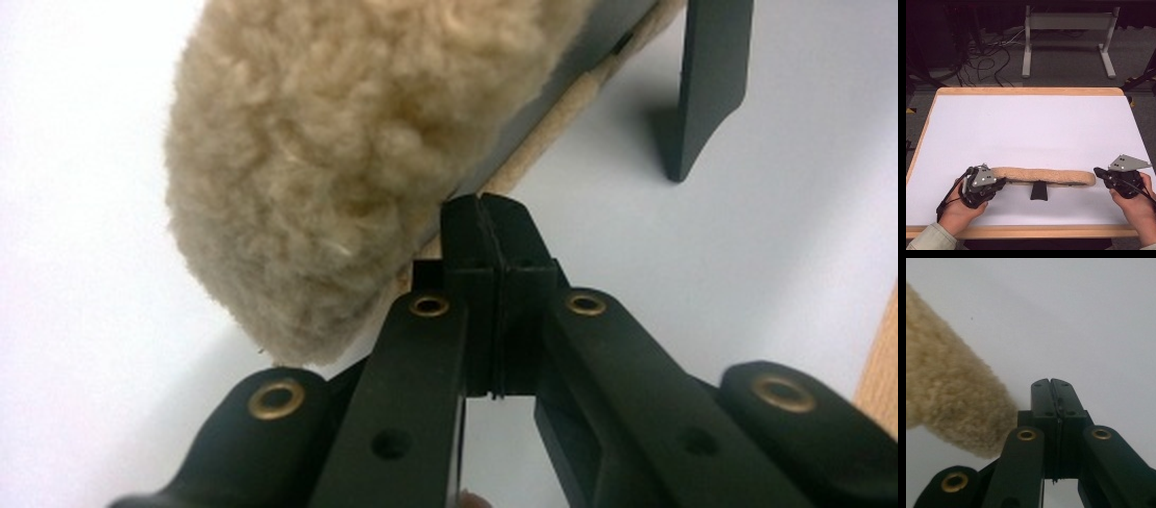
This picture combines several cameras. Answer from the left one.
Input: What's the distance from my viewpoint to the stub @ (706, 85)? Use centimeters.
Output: 14.2cm
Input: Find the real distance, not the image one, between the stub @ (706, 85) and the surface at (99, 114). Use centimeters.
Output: 22.7cm
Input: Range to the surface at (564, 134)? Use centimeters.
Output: 17.3cm
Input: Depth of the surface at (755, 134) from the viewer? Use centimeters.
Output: 17.0cm
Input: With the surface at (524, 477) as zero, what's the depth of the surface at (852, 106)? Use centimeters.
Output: 5.2cm
